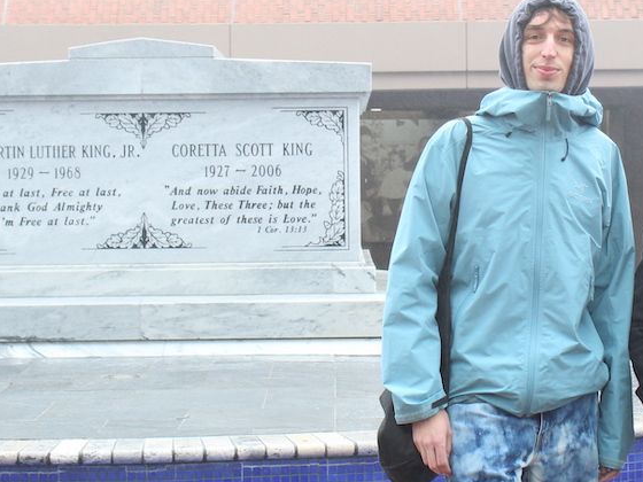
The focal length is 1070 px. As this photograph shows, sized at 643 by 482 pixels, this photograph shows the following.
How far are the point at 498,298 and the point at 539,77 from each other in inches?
22.9

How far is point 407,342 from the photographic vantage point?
2531 millimetres

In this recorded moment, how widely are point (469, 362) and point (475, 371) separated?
3 cm

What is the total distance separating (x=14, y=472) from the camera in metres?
4.64

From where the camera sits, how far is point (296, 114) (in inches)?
311

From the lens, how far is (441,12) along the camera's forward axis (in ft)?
45.5

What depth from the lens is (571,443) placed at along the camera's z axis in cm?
262

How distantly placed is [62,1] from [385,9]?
4.22 metres

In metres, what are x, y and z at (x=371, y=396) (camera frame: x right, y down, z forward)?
(0.28, 0.85, 5.94)

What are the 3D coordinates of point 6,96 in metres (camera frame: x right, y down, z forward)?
(-2.28, -1.05, 7.90)

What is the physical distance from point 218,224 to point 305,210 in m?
0.65

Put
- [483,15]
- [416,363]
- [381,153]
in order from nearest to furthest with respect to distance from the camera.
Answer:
[416,363] < [483,15] < [381,153]

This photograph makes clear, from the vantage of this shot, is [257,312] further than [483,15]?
No

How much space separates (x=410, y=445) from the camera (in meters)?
2.60

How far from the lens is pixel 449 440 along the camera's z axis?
8.42ft

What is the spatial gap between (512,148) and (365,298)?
16.5 ft

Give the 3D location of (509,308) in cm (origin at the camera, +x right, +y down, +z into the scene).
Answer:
(46, 16, 260)

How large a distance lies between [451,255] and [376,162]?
15920mm

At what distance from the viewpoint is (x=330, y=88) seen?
25.7ft

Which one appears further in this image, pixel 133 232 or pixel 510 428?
pixel 133 232

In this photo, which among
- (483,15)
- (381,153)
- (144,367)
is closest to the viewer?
(144,367)

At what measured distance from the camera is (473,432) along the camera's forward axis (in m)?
2.56
